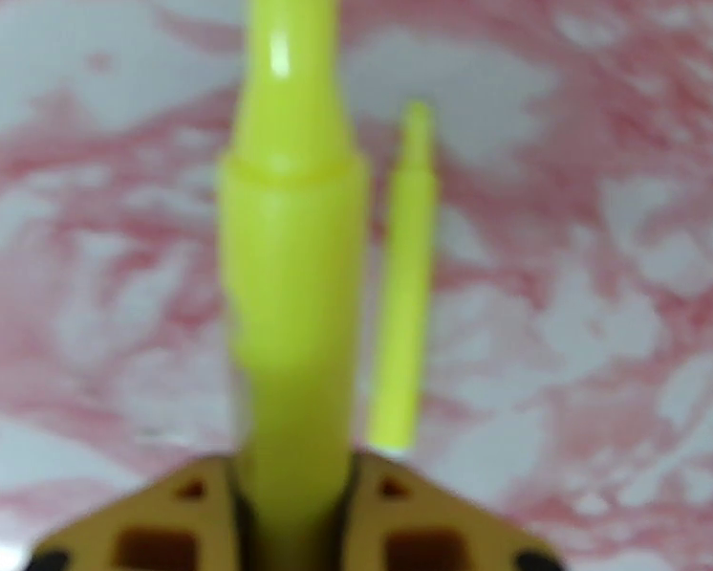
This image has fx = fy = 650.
Tell me the distance from the camera to the surface at (72, 60).
1: 0.204 m
2: 0.396 m
3: 0.054 m
4: 0.105 m
1
Tell me whether the surface at (2, 567) is closer to the camera than the uncapped yellow pen at pixel (292, 213).
1: Yes
2: No
2
Depth check: is the surface at (142, 318) in front of the surface at (89, 550) from the camera's point of view?
1: Yes
2: No
2
In this picture, how far from the camera is the surface at (202, 247)?
1: 0.116 m
2: 0.063 m
3: 0.212 m
3
If you measured straight from the uncapped yellow pen at pixel (292, 213) to the surface at (502, 381) with a ruler, what would you get?
1: 0.251 m
2: 0.176 m
2
What's the distance to the surface at (703, 127) from the camera position?
1: 0.494 m
2: 0.240 m
3: 0.117 m
2
